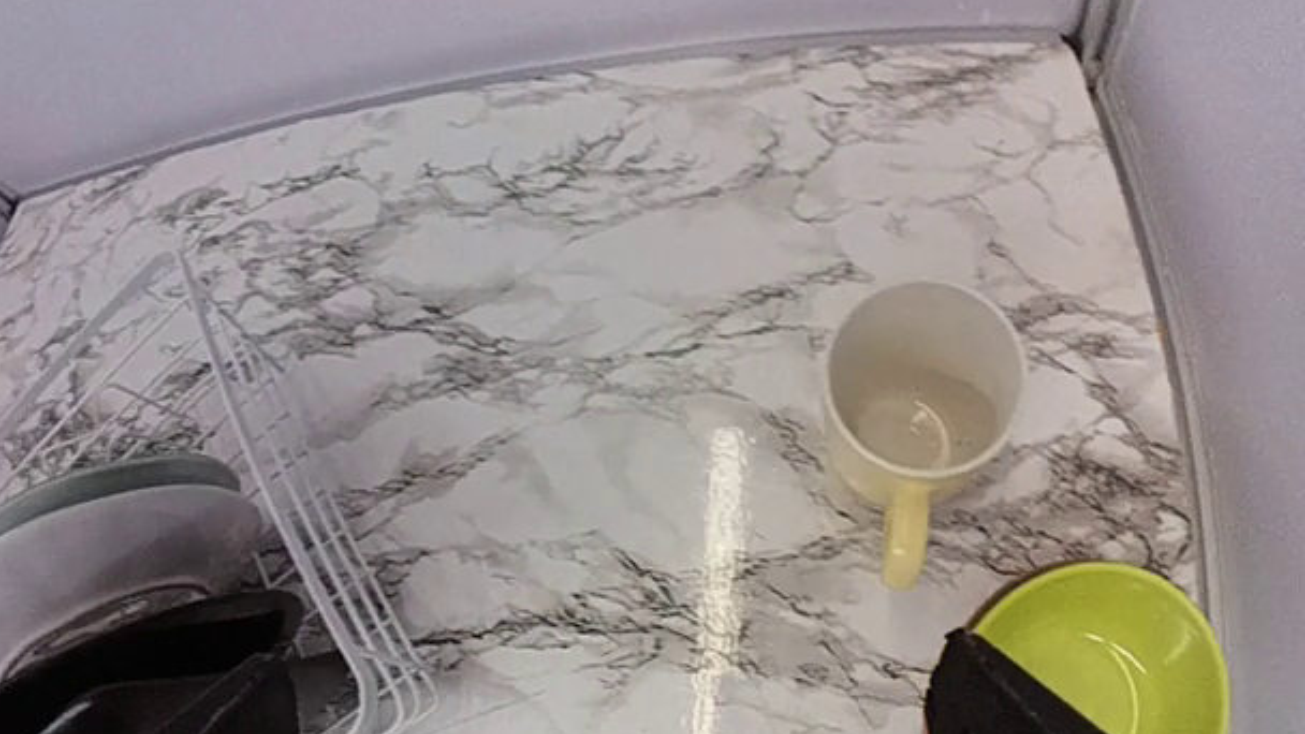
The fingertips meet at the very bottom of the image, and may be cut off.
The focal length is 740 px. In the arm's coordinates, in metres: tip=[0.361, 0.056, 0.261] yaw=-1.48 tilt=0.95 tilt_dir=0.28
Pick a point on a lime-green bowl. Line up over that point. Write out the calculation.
Lime-green bowl: at (1112, 636)
Spot straight below the gripper: (741, 686)
Error right in the image ~ 0.159 m
Error up in the image ~ -0.001 m
Image right, in the arm's axes = (cos(yaw), sin(yaw)) = (cos(-1.48), sin(-1.48)) = (0.091, -0.996)
Image up, in the arm's axes = (-sin(yaw), cos(yaw)) = (0.996, 0.091)
Move = error right * image right + error up * image up = 0.159 * (0.091, -0.996) + (-0.001) * (0.996, 0.091) = (0.013, -0.158) m
New position = tip + move = (0.361, 0.056) + (0.013, -0.158) = (0.374, -0.102) m
Distance to move = sqrt(0.013**2 + (-0.158)**2) = 0.159 m
Already lined up (within 0.02 m)? 0.159 >= 0.02, so no
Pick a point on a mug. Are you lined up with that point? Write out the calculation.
Mug: at (926, 357)
Spot straight below the gripper: (741, 686)
Error right in the image ~ 0.096 m
Error up in the image ~ 0.132 m
Image right, in the arm's axes = (cos(yaw), sin(yaw)) = (cos(-1.48), sin(-1.48)) = (0.091, -0.996)
Image up, in the arm's axes = (-sin(yaw), cos(yaw)) = (0.996, 0.091)
Move = error right * image right + error up * image up = 0.096 * (0.091, -0.996) + 0.132 * (0.996, 0.091) = (0.140, -0.084) m
New position = tip + move = (0.361, 0.056) + (0.140, -0.084) = (0.501, -0.028) m
Distance to move = sqrt(0.140**2 + (-0.084)**2) = 0.163 m
Lined up (within 0.02 m)? 0.163 >= 0.02, so no
